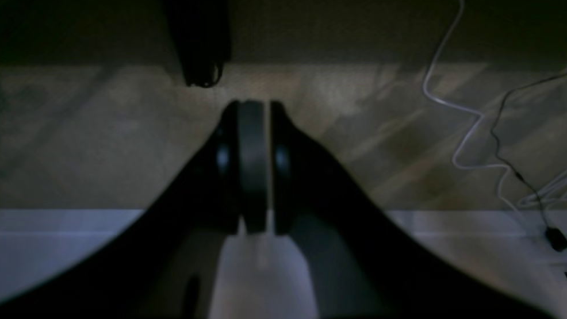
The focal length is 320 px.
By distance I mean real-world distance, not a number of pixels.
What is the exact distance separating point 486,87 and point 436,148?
196mm

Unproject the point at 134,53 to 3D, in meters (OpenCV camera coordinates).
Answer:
(-0.309, -0.220, 0.626)

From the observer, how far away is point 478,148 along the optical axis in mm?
892

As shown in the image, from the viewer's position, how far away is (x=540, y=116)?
2.698 ft

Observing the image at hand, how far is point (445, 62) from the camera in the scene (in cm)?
69.3

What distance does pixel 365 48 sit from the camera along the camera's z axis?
0.66 m

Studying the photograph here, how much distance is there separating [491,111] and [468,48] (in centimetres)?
21.1

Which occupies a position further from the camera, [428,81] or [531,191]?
[531,191]

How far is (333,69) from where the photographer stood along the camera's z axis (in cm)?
68.6

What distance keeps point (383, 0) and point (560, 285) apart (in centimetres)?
102.8

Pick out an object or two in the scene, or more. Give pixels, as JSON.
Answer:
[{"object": "thin white cable", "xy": [437, 54]}]

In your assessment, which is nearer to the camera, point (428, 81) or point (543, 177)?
point (428, 81)

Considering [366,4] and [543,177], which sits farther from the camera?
[543,177]

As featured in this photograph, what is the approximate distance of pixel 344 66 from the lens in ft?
2.24

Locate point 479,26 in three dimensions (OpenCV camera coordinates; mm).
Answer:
(387, -264, 637)

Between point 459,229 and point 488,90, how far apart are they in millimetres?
516

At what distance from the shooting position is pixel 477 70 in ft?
2.33

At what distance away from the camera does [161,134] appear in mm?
784
